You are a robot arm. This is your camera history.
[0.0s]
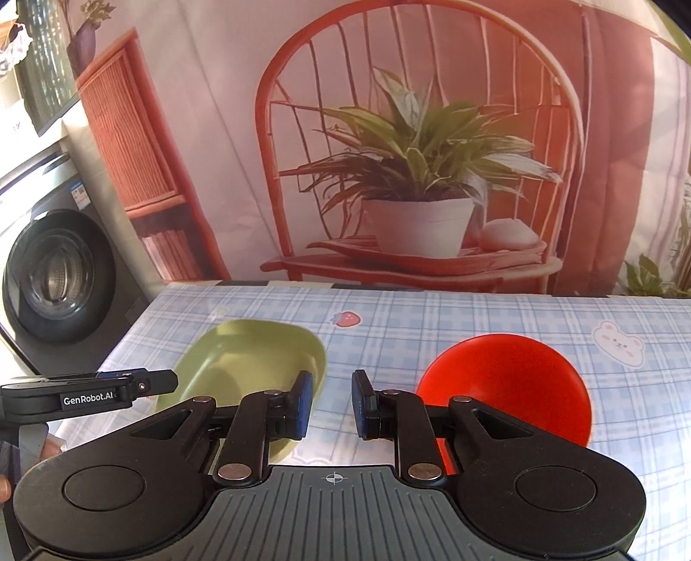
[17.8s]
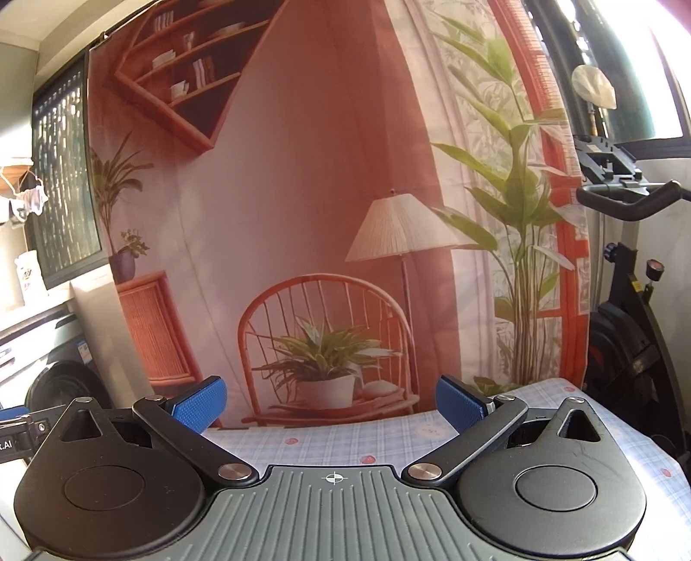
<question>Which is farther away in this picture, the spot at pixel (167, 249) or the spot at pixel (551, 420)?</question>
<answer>the spot at pixel (167, 249)</answer>
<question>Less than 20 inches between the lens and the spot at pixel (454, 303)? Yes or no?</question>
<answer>no</answer>
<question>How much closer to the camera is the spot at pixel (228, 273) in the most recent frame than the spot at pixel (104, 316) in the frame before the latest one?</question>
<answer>13 inches</answer>
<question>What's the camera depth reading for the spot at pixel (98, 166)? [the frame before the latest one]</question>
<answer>approximately 35 inches</answer>
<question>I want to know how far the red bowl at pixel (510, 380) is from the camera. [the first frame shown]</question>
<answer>approximately 8 inches</answer>
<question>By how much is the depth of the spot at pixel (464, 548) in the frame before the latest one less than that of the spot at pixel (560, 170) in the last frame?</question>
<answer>21 inches</answer>
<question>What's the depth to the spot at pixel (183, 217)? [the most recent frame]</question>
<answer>approximately 27 inches</answer>
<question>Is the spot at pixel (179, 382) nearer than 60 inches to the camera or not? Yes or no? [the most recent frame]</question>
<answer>yes</answer>
